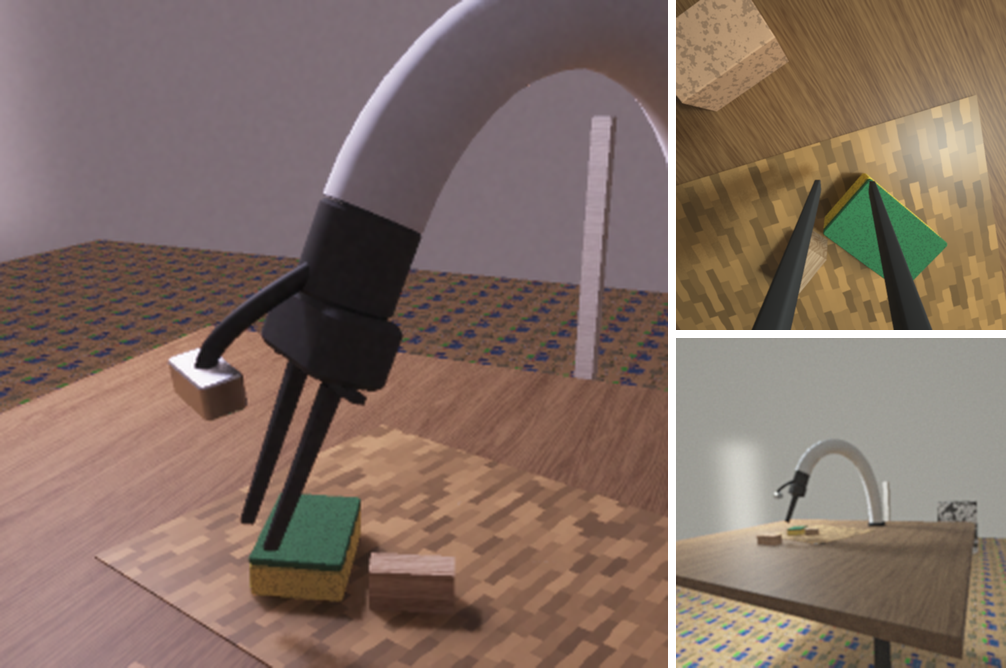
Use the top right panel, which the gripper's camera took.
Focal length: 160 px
Prompt: Compare the depth of the box at pixel <723, 52> and the spot at pixel <794, 43>. Which is farther?
Response: spot at pixel <794, 43>

Prompt: Tell me: the spot at pixel <685, 33> or the spot at pixel <962, 163>, which is nearer the camera?
Response: spot at pixel <685, 33>

Prompt: How far away does the sponge at pixel <860, 232> sit from the point where this was shot in cm? Just the number.
Response: 14.4

Prompt: Tell me how far into the scene the spot at pixel <686, 186> sits, measured from the camera. Give it in cm. Just the number.
Response: 16.0

